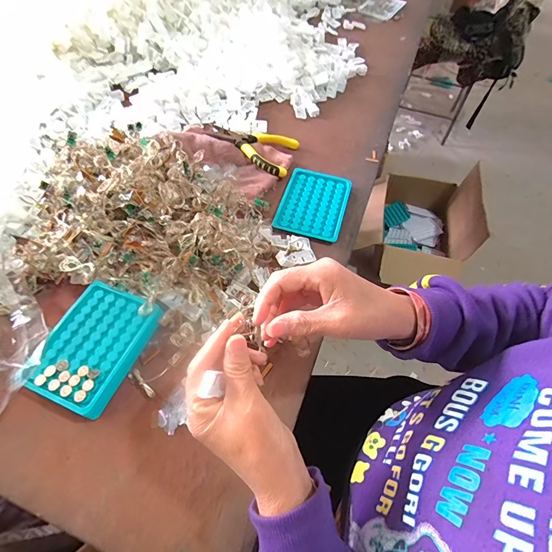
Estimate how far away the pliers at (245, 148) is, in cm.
56.6
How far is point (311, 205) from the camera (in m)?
0.513
